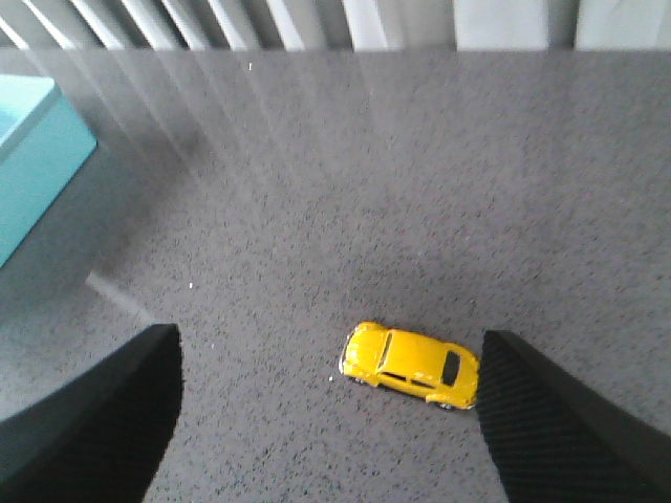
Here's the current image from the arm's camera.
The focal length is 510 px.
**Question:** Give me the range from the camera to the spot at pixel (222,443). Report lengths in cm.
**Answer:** Estimated at 42.4 centimetres.

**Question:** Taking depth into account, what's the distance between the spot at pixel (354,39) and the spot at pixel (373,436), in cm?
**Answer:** Approximately 49.1 centimetres.

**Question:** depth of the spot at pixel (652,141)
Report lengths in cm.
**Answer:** Looks like 48.6 centimetres.

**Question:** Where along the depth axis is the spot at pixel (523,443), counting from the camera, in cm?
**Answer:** Looks like 9.5 centimetres.

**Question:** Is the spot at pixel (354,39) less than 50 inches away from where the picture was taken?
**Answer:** Yes.

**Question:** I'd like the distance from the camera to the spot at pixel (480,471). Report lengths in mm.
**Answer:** 370 millimetres, roughly.

